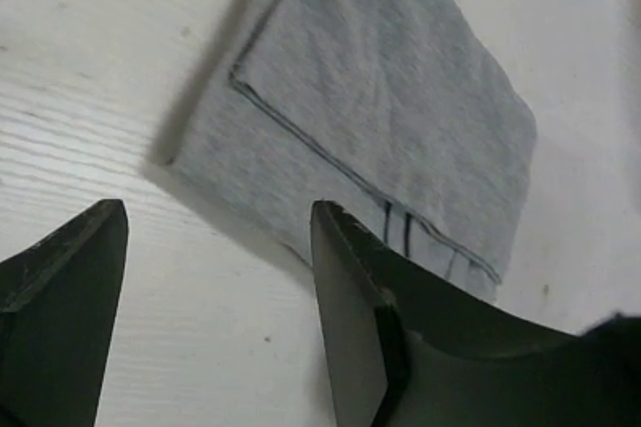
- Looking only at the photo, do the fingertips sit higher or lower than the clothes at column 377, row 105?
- lower
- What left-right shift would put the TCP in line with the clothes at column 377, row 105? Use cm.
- right: 7.6 cm
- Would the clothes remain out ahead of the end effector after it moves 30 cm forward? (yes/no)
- no
